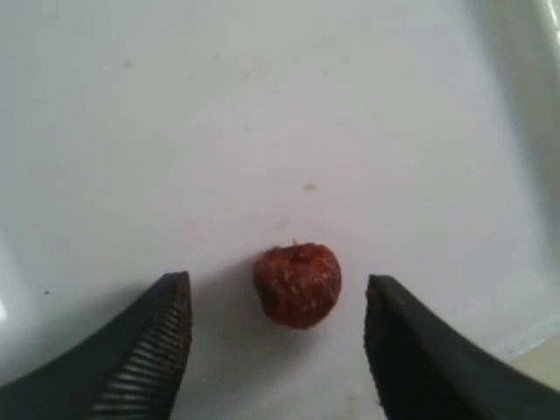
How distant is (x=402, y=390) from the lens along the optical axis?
92mm

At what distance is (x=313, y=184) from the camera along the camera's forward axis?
13.3cm

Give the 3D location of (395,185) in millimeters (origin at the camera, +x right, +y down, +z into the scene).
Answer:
(37, -1, 138)

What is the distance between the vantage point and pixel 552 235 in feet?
0.49

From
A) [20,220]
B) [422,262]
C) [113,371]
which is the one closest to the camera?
[113,371]

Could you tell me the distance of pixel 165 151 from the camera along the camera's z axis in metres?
0.12

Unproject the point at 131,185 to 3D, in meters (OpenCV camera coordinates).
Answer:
(-0.042, -0.001, 0.124)

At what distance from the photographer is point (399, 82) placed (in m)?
0.14

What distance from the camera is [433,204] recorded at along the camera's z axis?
0.460 feet

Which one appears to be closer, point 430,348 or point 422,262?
point 430,348

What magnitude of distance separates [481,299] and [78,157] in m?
0.13

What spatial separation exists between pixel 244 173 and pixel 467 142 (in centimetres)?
7.3

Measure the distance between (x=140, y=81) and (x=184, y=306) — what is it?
63 millimetres

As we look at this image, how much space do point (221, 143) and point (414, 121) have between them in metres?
0.06

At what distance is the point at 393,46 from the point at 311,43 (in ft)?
0.09

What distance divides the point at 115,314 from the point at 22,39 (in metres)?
0.08

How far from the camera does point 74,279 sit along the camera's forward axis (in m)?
0.12

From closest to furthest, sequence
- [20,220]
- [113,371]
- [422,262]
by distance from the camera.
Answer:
1. [113,371]
2. [20,220]
3. [422,262]

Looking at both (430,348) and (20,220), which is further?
(20,220)

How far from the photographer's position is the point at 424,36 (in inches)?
5.35

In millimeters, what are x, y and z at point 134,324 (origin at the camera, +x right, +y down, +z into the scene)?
(-29, 27, 87)

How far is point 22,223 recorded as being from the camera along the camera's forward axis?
12.0cm

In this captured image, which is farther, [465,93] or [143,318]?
[465,93]
